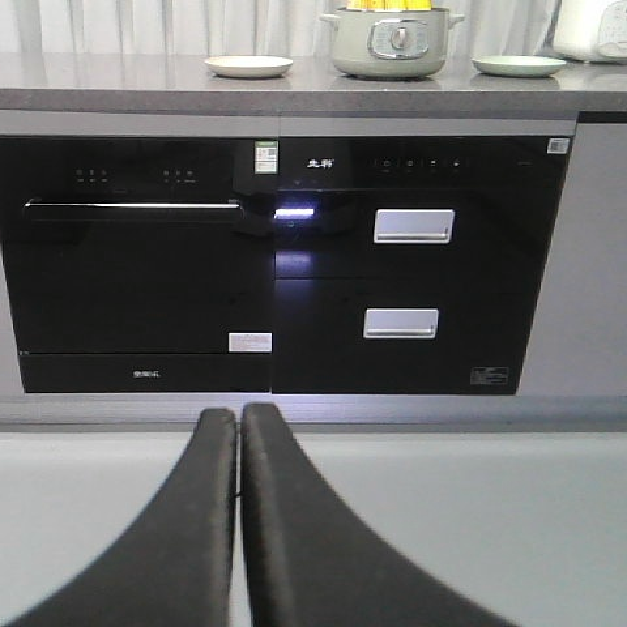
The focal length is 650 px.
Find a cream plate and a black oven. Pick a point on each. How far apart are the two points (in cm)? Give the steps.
Cream plate: pixel (226, 65), depth ≈ 135.7 cm
Black oven: pixel (176, 264), depth ≈ 139.3 cm
Gap in the image plane ≈ 42.8 cm
Depth gap = 139.3 - 135.7 = 3.6 cm
Straight-line distance = √(gap in the image plane² + depth gap²) = √(42.8² + 3.6²) = 43.0 cm
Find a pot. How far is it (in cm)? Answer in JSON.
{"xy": [376, 45], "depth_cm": 129.4}
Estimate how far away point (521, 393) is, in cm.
155.6
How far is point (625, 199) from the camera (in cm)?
133.4
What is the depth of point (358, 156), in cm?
129.7
